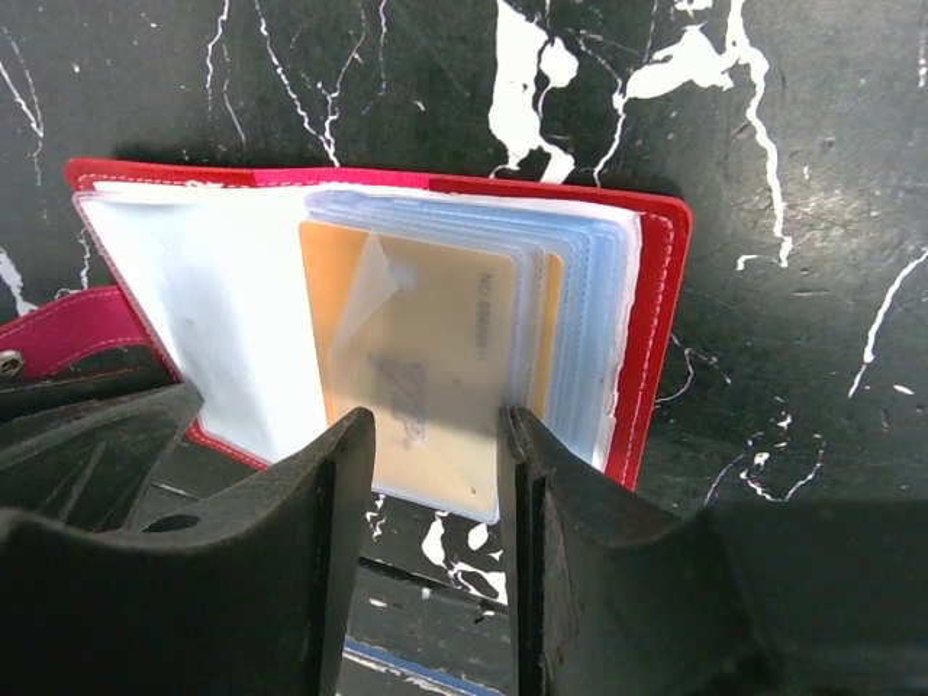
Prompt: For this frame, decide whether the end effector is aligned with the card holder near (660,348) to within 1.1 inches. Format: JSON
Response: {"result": false}

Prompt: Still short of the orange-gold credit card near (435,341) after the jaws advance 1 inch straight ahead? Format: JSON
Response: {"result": false}

